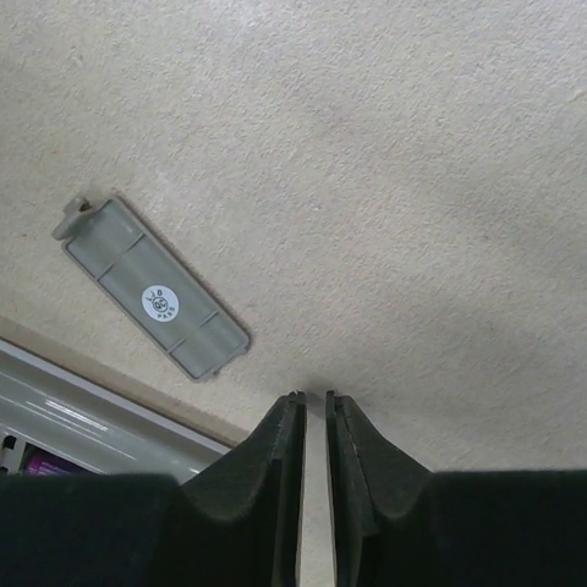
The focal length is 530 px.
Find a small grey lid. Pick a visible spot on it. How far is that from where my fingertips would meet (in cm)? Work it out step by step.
Where the fingertips would meet: at (316, 395), depth ~ 14.8 cm
Small grey lid: at (127, 262), depth ~ 14.8 cm
Ahead = object depth - fingertip depth = 14.8 - 14.8 = 0.0 cm
Right of the fingertips ~ -5.3 cm
Down from the fingertips ~ -3.7 cm
Straight-line distance = sqrt(ahead**2 + right**2 + down**2) = sqrt(0.0**2 + (-5.3)**2 + (-3.7)**2) = 6.5 cm
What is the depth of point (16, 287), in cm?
15.8
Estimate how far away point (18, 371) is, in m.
0.153
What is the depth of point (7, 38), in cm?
13.3
